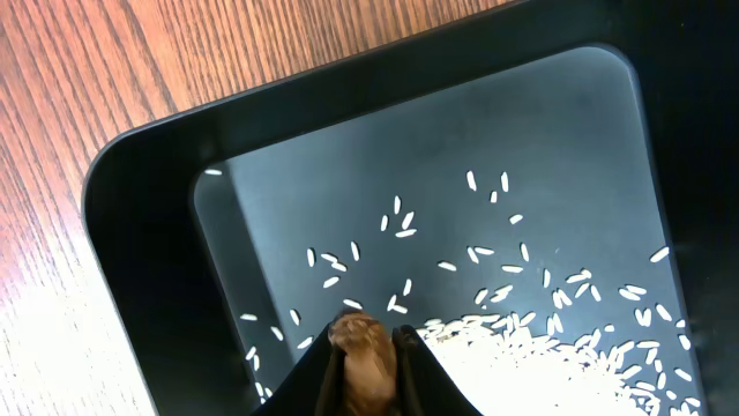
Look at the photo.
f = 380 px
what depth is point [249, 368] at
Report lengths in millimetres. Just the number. 153
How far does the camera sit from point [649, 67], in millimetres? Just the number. 116
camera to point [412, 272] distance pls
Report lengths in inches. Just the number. 5.5
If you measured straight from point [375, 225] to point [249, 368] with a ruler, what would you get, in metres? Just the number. 0.080
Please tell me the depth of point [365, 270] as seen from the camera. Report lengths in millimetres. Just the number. 142
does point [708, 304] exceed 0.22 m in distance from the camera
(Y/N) N
